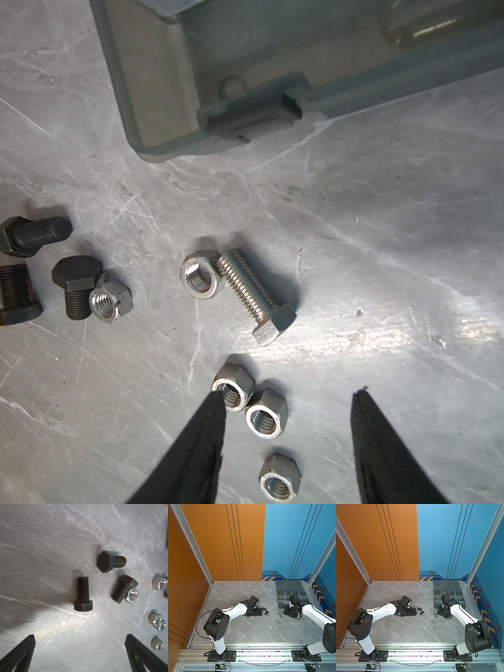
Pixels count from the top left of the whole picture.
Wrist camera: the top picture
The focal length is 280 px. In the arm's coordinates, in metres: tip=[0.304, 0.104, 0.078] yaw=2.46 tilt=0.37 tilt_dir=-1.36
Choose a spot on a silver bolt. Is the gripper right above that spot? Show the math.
Silver bolt: at (255, 297)
Where the gripper would land: (326, 316)
Gap right in the picture ≈ -0.035 m
Gap up in the picture ≈ 0.013 m
Picture right, in the arm's axes = (cos(yaw), sin(yaw)) = (cos(2.46), sin(2.46)) = (-0.777, 0.630)
Picture up, in the arm's axes = (-sin(yaw), cos(yaw)) = (-0.630, -0.777)
Move = gap right × picture right + gap up × picture up = -0.035 × (-0.777, 0.630) + 0.013 × (-0.630, -0.777) = (0.019, -0.032) m
Goal = tip + move = (0.304, 0.104) + (0.019, -0.032) = (0.323, 0.072) m
Distance to move = √(0.019² + (-0.032)²) = 0.037 m
Lined up (within 0.02 m)? 0.037 ≥ 0.02, so no
